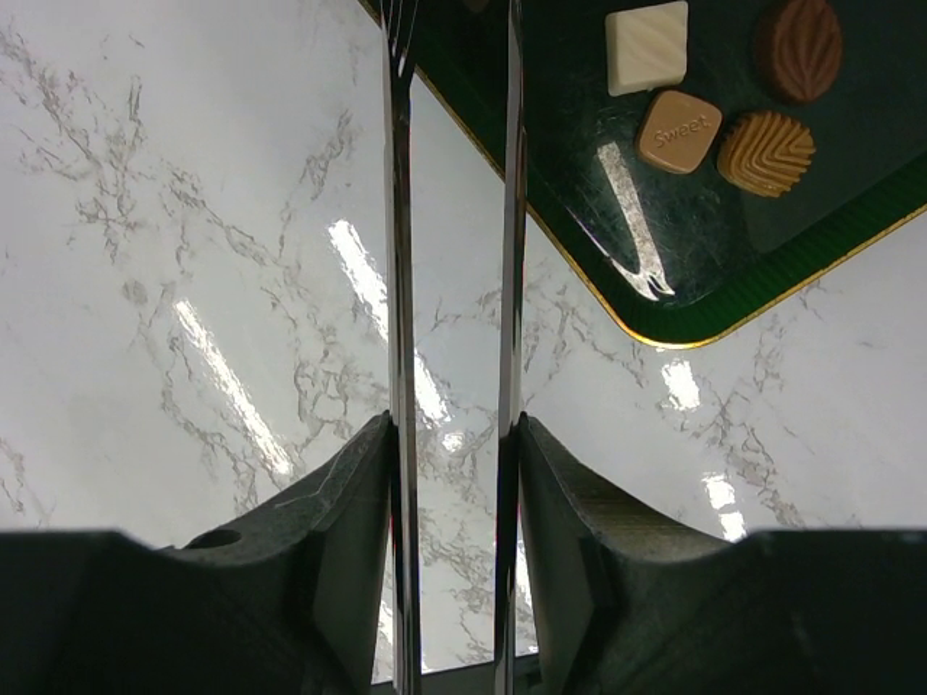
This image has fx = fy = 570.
1. From the camera's view, to sweep the tan square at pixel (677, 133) away from the gripper, do you sweep to the left?
no
2. Moving the tan square which way, left or right, would make it more off-centre in the picture?
right
